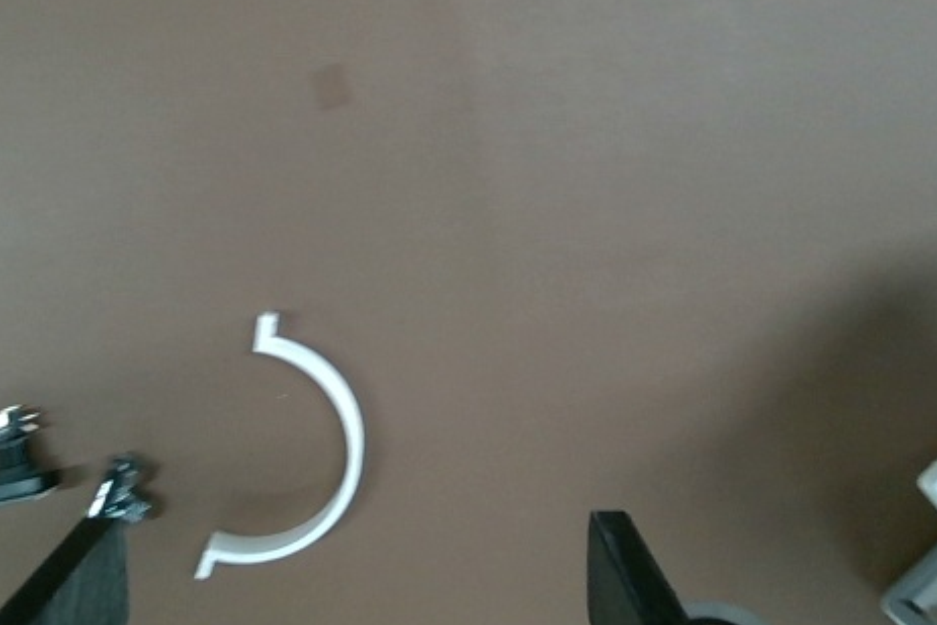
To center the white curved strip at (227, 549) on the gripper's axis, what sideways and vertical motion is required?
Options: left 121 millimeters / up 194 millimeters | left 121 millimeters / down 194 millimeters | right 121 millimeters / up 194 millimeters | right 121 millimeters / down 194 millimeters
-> left 121 millimeters / down 194 millimeters
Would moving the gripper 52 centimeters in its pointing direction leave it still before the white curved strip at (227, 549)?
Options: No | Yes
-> No
